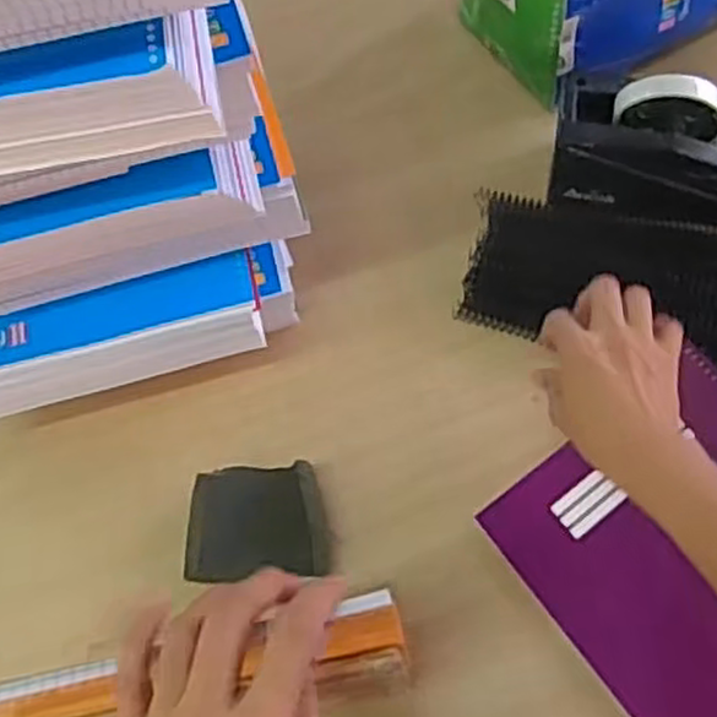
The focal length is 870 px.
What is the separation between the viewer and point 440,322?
675 millimetres

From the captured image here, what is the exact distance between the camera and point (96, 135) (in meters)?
0.456

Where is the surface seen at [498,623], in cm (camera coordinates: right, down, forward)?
(9.0, 16.5, 58.0)

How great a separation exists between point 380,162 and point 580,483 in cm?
32.4

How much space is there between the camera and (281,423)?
0.665m

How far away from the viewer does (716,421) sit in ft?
1.985

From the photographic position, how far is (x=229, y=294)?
1.971 feet

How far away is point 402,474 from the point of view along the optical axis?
63.4 cm

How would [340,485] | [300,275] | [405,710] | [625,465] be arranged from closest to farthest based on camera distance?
1. [625,465]
2. [405,710]
3. [340,485]
4. [300,275]

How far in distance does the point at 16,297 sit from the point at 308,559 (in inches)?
9.88

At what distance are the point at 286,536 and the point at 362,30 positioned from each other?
1.610 feet

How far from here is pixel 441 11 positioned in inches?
31.99

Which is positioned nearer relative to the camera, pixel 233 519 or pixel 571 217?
pixel 233 519

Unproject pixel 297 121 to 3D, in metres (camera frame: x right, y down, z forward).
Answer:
(-0.056, -0.216, 0.773)

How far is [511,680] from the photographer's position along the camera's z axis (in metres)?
0.571

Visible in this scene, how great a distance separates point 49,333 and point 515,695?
14.71 inches

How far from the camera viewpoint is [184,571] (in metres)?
0.604

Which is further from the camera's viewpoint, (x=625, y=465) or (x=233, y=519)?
(x=233, y=519)

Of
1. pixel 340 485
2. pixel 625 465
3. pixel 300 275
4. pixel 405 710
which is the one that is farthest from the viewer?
pixel 300 275

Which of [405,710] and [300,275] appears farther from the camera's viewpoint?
[300,275]

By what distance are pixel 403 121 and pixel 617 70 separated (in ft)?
0.650

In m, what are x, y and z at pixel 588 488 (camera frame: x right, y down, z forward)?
(0.157, 0.086, 0.600)

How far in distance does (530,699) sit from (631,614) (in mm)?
88
